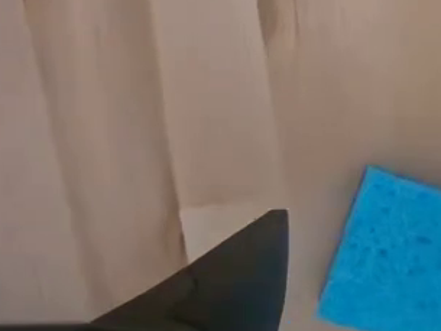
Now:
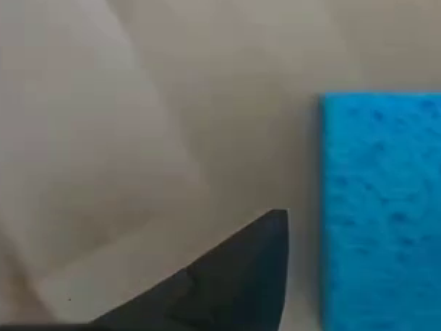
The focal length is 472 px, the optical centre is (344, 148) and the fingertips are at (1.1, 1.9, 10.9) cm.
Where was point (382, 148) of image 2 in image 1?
[387, 211]
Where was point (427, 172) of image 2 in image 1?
[408, 236]
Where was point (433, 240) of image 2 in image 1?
[399, 274]
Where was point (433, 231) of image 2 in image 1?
[400, 270]
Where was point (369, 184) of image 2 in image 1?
[373, 228]
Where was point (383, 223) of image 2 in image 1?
[373, 253]
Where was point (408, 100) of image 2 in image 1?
[412, 190]
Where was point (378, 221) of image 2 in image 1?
[370, 251]
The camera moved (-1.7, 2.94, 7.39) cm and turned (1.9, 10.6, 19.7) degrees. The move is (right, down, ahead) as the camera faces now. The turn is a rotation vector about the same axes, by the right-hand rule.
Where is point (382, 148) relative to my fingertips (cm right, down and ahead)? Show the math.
Same point in image 1: (387, 211)
Lens distortion: small
With the camera's turn undone = (387, 211) rotated by (-1.9, -10.6, -19.7) degrees = (323, 223)
Disparity in y = 223 − 148 = 75 px
Pixels from centre = 223 − 148 = 75 px
Depth = (focal length × move down − pixels from centre × move ahead) ÷ disparity = (472 × 2.94 − 75 × 7.39) ÷ 75 = (1387.68 − 554.25) ÷ 75 = 833.43 ÷ 75 = 11.1 cm
Right of the camera = (x − centre x) × depth ÷ focal length = (382 − 344) × 11.1 ÷ 472 = 0.9 cm
Down from the camera = (y − centre y) × depth ÷ focal length = (148 − 148) × 11.1 ÷ 472 = 0.0 cm
Offset = (right, down, depth) − fingertips = (0.9, 0.0, 11.1) − (1.1, 1.9, 10.9) = (-0.2, -1.9, 0.2) cm
Between the fingers? maybe
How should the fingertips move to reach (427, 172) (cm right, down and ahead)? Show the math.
Same point in image 1: (408, 236)
Lens distortion: small
With the camera's turn undone = (408, 236) rotated by (-1.9, -10.6, -19.7) degrees = (350, 239)
Disparity in x = 350 − 427 = -77 px
Pixels from centre = 350 − 344 = 6 px
Depth = (focal length × move right − pixels from centre × move ahead) ÷ disparity = (472 × (-1.7) − 6 × 7.39) ÷ (-77) = (-802.4 − 44.34) ÷ (-77) = -846.74 ÷ (-77) = 11.0 cm
Right of the camera = (x − centre x) × depth ÷ focal length = (427 − 344) × 11.0 ÷ 472 = 1.9 cm
Down from the camera = (y − centre y) × depth ÷ focal length = (172 − 148) × 11.0 ÷ 472 = 0.6 cm
Offset = (right, down, depth) − fingertips = (1.9, 0.6, 11.0) − (1.1, 1.9, 10.9) = (0.8, -1.3, 0.1) cm
Between the fingers? maybe
